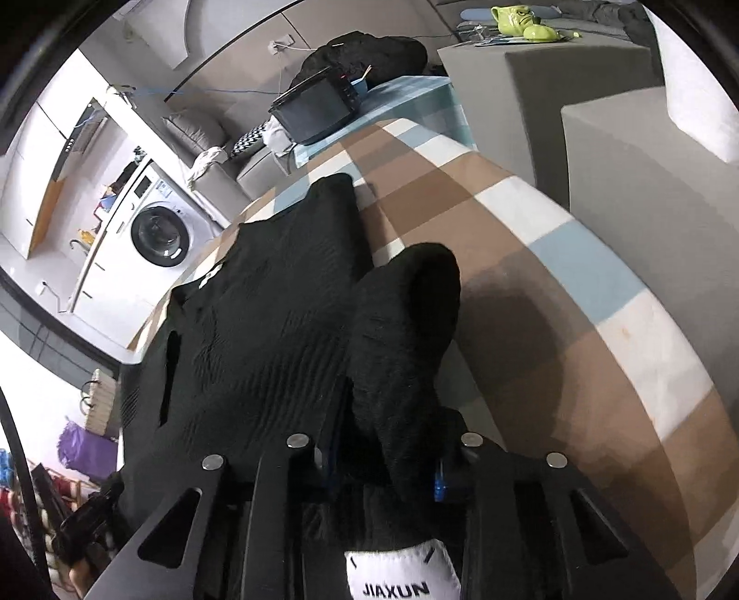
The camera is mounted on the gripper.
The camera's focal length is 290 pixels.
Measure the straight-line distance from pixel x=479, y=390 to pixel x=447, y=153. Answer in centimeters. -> 24 centimeters
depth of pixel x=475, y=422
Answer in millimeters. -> 120 millimeters
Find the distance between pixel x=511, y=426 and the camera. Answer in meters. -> 0.11 meters
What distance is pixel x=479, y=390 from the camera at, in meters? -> 0.13 meters
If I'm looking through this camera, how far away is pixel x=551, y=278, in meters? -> 0.13 meters
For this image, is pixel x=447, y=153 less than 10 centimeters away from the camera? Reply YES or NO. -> NO
